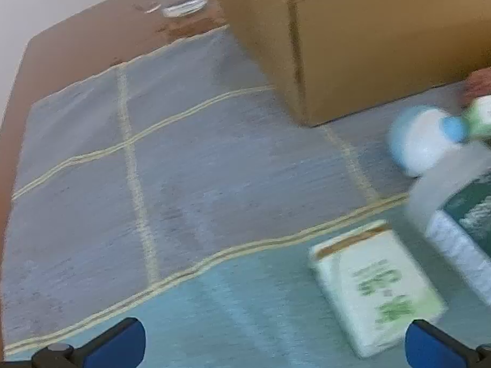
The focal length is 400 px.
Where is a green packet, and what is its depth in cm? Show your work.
Location: (374, 288)
Edge pixels: (331, 308), (417, 260)
Size in pixels = √((417 - 331)² + (308 - 260)²) = 98 px
Physical size ≈ 5.0 cm
Depth = focal length · physical size / size in pixels = 400 · 5.0 / 98 = 20.4 cm
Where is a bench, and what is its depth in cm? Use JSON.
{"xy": [66, 28], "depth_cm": 50.9}
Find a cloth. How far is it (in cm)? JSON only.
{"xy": [173, 168], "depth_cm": 27.6}
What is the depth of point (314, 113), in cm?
27.0
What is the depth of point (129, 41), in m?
0.42
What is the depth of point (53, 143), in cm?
32.3
